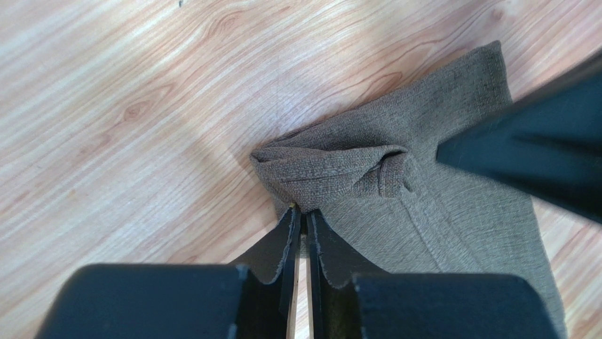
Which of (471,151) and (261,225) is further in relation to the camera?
(261,225)

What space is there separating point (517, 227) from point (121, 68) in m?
0.262

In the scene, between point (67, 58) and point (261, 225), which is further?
point (261, 225)

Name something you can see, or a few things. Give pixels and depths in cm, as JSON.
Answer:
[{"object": "napkin", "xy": [424, 212], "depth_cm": 19.7}]

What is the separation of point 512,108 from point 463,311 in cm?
13.3

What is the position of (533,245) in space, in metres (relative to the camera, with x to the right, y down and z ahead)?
(0.166, 0.053, 0.220)

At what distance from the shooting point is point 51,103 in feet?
0.448

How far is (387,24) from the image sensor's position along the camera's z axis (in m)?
0.177

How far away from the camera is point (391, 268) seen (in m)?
0.199

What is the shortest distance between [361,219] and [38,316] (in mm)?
175

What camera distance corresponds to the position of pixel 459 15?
19.0 cm

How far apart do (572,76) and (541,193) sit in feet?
0.161

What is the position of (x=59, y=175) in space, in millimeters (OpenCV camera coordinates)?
(-116, 2, 142)

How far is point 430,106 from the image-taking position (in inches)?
7.17

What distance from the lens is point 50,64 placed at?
0.134 m

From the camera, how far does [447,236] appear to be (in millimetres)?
205

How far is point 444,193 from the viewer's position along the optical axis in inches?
7.80
